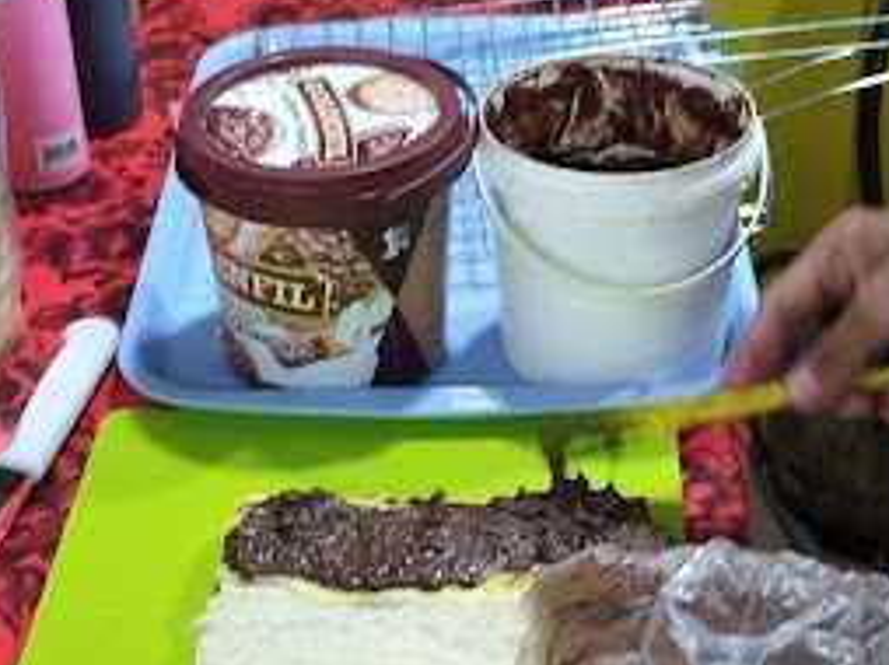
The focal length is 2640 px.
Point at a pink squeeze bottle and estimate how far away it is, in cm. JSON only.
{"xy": [15, 1], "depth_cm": 121.9}
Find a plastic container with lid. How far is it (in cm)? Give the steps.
Pixel: (327, 211)
Edges: (320, 50), (337, 386)
Size in pixels = sqrt((337 - 320)**2 + (386 - 50)**2) = 336 px
True size ~ 13.9 cm
Depth = focal length * true size / size in pixels = 2640 * 13.9 / 336 = 109.2 cm
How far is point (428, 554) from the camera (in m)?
1.015
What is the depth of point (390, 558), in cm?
101.5
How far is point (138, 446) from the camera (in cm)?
110.3
